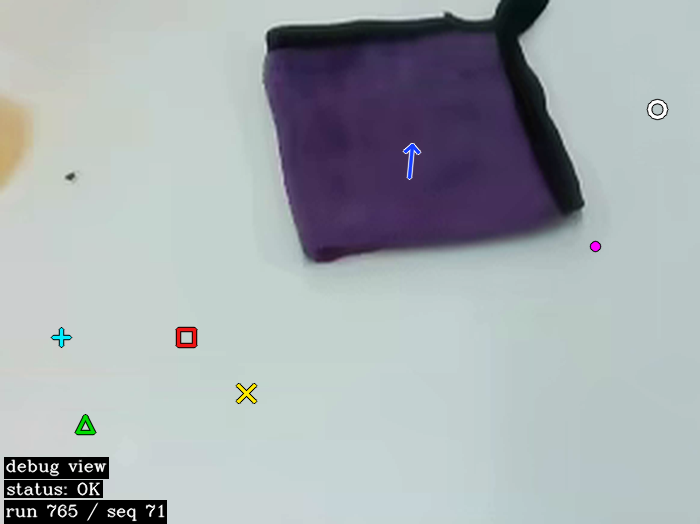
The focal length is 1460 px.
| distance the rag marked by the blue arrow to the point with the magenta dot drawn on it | 3.4 inches |
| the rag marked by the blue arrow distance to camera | 23.3 inches |
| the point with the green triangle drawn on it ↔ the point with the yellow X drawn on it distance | 2.3 inches |
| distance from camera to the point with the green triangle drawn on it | 21.0 inches |
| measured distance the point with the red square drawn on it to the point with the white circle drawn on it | 8.5 inches |
